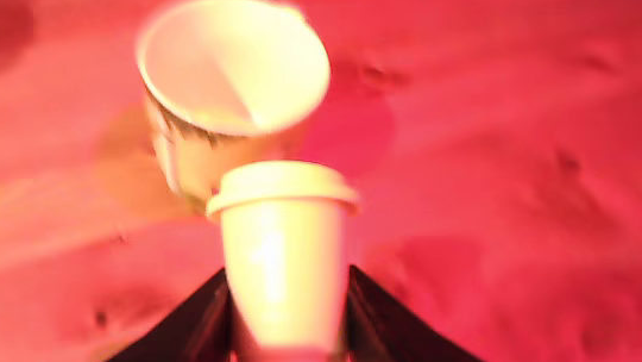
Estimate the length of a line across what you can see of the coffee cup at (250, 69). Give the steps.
Physical span: about 8.5 cm
Opposite edges: (150, 124), (317, 34)
Span in pixels = sqrt((317 - 150)^2 + (124 - 34)^2) = 190 px
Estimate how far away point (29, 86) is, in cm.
30.9
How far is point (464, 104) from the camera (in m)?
0.345
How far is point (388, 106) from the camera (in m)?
0.336
